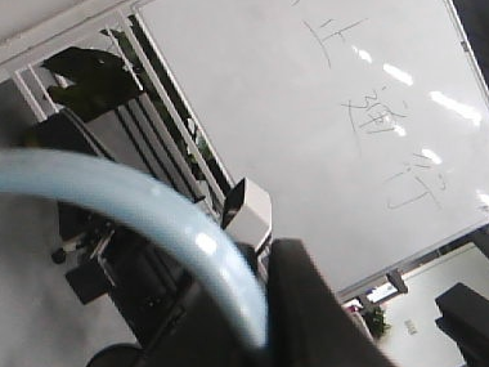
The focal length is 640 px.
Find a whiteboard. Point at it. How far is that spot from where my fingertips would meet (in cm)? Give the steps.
Where the fingertips would meet: at (264, 286), depth ≈ 12.0 cm
Whiteboard: at (318, 58), depth ≈ 197.5 cm
Forward = object depth − fingertip depth = 197.5 − 12.0 = 185.5 cm
Right of the fingertips ≈ 17.1 cm
Down from the fingertips ≈ -24.4 cm
Straight-line distance = √(forward² + right² + down²) = √(185.5² + 17.1² + (-24.4)²) = 187.9 cm
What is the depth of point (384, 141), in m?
2.05
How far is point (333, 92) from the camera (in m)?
2.00
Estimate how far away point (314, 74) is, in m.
1.98
